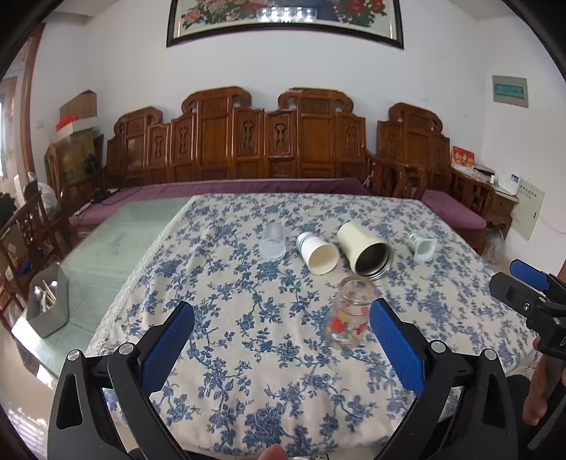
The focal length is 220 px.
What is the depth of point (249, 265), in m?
0.469
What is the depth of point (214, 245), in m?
0.535
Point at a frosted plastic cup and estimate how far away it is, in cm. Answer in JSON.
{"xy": [272, 246], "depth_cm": 47.5}
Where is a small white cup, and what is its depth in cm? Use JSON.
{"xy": [321, 256], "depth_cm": 43.5}
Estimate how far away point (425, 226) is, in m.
0.644
